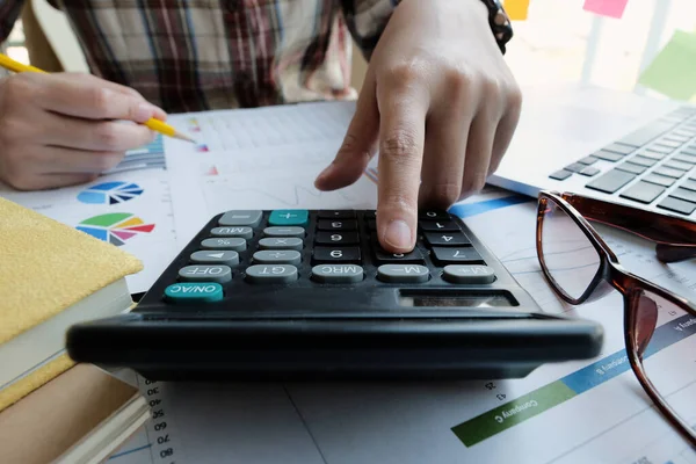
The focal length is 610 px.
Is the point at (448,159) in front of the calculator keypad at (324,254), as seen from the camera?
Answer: no
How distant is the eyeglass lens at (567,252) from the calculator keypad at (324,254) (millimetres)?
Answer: approx 117 mm
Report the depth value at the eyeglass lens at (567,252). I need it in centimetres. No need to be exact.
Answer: Around 27 cm.
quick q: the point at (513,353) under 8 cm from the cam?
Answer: no
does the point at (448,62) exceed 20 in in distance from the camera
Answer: no
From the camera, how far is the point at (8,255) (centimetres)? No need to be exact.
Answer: It's 20 cm away.
